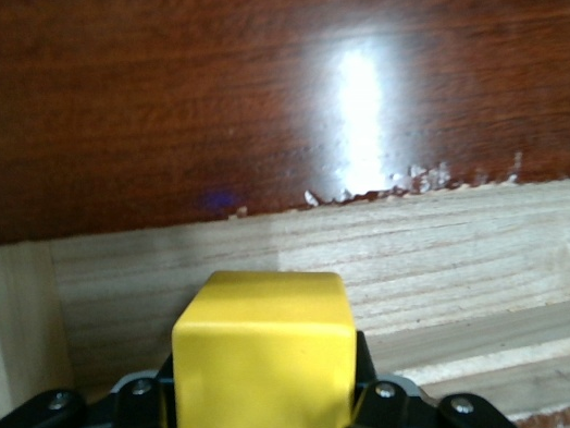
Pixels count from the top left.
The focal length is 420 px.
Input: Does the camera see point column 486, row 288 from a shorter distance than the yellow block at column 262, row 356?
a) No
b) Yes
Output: a) No
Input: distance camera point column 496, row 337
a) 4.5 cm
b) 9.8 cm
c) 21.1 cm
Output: c) 21.1 cm
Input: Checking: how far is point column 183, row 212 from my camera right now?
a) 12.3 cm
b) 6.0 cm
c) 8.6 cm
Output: a) 12.3 cm
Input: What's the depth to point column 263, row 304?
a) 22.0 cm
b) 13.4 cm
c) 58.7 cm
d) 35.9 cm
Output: b) 13.4 cm
